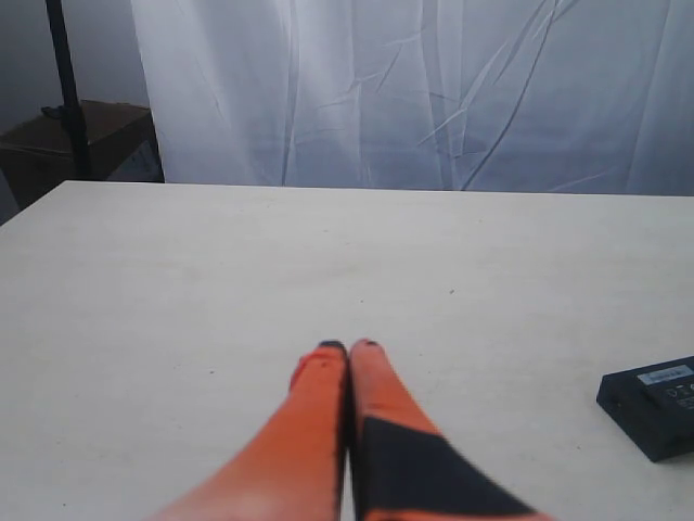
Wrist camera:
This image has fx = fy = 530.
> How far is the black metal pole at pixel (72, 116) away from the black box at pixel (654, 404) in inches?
The black metal pole at pixel (72, 116) and the black box at pixel (654, 404) sit about 30.5 inches from each other.
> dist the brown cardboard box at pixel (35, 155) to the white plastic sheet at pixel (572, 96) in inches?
Going straight from the brown cardboard box at pixel (35, 155) to the white plastic sheet at pixel (572, 96) covers 31.2 inches.
